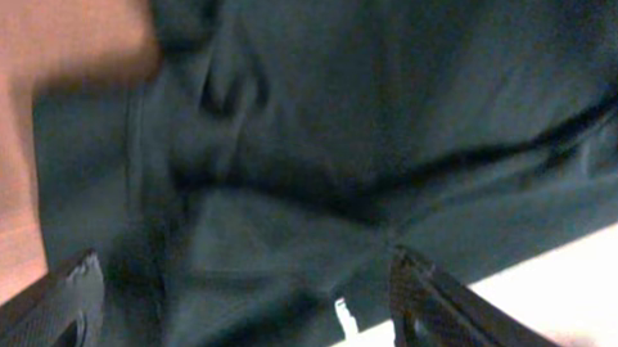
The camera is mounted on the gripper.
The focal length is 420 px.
What is the lateral distance, with direction, from the gripper tips to the black cloth located at (398, 95)?
=> 12.1 cm right, approximately.
What advance is still needed to bring the fingertips level with the black cloth located at (398, 95)?
=> The black cloth located at (398, 95): 24.0 cm.
